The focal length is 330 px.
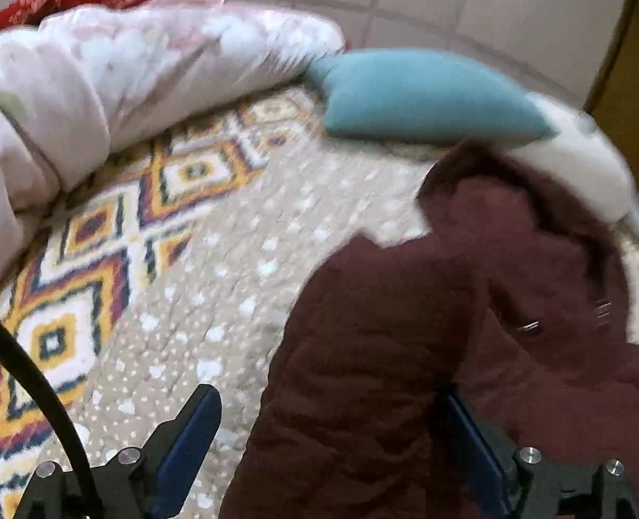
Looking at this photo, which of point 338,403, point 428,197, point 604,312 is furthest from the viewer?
point 428,197

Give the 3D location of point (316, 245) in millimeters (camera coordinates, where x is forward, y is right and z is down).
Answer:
(280, -3, -12)

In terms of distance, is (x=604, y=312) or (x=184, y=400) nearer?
(x=184, y=400)

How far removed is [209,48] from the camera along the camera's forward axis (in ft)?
1.217

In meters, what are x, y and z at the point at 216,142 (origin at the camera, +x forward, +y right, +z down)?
(0.420, -0.143, -0.167)

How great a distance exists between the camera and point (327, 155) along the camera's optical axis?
415 millimetres

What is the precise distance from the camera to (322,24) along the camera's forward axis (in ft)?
2.311

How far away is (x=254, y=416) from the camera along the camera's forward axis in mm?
169

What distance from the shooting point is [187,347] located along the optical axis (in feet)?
0.635

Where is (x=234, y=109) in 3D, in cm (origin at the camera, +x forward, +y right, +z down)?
(52.2, -15.0, -26.9)

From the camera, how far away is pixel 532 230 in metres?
0.242

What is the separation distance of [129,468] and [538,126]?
0.660 m

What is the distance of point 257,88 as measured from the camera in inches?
21.82

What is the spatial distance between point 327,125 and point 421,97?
14.9cm

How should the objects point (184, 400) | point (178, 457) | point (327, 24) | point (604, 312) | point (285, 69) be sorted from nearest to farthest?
1. point (178, 457)
2. point (184, 400)
3. point (604, 312)
4. point (285, 69)
5. point (327, 24)

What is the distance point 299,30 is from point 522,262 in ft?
2.190

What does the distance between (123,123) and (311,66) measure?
48.2cm

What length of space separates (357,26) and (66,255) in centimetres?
175.8

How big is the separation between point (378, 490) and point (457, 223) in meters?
0.254

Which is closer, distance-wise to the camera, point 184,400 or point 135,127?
point 184,400

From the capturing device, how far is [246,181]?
352 mm

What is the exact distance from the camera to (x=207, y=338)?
20.2cm

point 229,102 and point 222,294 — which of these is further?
point 229,102
